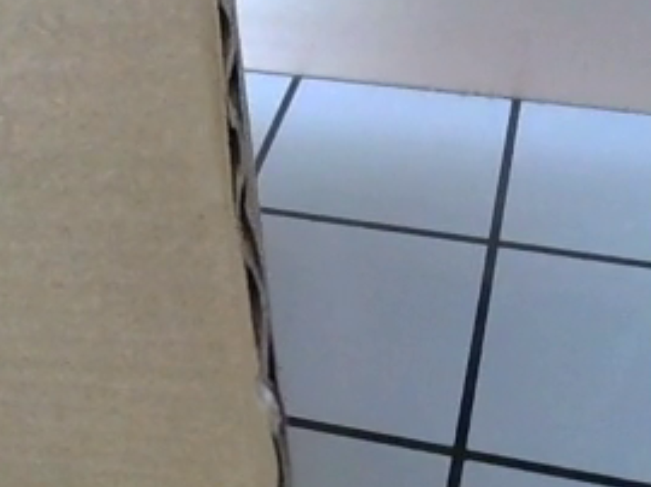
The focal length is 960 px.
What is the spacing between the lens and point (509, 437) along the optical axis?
29.7 centimetres

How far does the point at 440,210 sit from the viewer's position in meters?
0.380

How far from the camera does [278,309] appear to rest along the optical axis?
338 millimetres

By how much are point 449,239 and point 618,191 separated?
0.074 metres

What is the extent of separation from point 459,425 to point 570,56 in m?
0.190

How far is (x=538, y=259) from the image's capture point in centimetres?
35.9

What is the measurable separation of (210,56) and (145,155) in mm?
10

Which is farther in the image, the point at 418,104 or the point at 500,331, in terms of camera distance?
the point at 418,104

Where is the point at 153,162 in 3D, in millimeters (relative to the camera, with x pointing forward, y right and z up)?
(69, -13, 6)

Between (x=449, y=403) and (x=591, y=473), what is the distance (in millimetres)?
48

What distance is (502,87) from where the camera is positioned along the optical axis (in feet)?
1.426

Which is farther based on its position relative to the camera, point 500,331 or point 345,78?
point 345,78

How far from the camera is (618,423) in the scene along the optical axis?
30.2cm

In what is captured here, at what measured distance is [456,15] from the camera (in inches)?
16.47

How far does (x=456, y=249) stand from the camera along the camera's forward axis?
0.363 metres

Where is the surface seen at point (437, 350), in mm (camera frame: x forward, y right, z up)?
(324, 37, -37)

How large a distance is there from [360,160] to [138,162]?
33.7cm

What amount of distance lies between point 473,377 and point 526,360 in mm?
20

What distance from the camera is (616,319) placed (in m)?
0.336

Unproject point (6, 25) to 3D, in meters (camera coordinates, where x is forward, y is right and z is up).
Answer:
(0.064, -0.021, 0.015)
